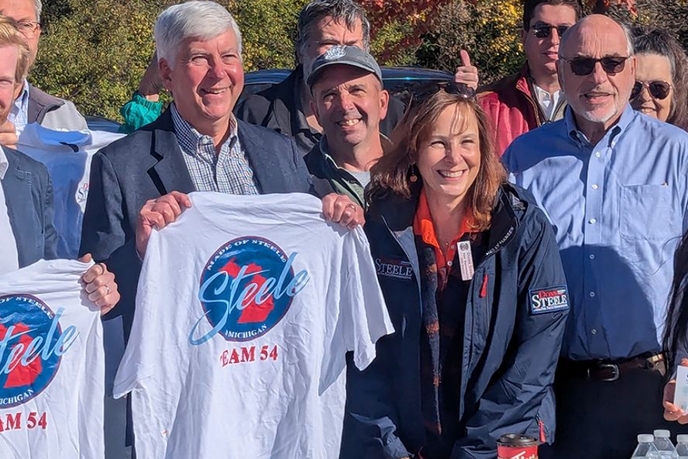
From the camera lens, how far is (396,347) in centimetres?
389

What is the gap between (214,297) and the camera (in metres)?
3.67

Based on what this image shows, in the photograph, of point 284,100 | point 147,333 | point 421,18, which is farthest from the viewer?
point 421,18

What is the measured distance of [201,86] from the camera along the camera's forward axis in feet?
12.6

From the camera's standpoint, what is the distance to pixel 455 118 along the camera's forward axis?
3.86m

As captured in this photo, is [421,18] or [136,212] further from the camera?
[421,18]

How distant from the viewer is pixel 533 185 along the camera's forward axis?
174 inches

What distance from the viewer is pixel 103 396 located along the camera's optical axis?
3.60 m

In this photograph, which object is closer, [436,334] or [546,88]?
[436,334]

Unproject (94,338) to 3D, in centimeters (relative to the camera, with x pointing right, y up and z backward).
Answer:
(-82, -36, -357)

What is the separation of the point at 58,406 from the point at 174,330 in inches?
17.4

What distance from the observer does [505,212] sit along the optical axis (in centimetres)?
383

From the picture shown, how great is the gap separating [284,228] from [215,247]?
26cm

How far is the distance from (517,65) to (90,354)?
1567 centimetres

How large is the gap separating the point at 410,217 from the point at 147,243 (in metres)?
0.95

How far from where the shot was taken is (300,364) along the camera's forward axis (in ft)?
12.4

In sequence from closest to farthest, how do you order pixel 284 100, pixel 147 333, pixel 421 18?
pixel 147 333
pixel 284 100
pixel 421 18

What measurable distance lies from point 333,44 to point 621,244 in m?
1.63

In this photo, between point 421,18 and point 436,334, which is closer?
point 436,334

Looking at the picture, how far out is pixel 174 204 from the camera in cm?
359

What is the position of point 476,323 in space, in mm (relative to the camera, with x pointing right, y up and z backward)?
(455, -321, -3757)

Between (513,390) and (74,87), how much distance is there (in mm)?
15101

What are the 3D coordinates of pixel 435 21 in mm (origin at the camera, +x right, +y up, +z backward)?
(1312, 2990, -15714)
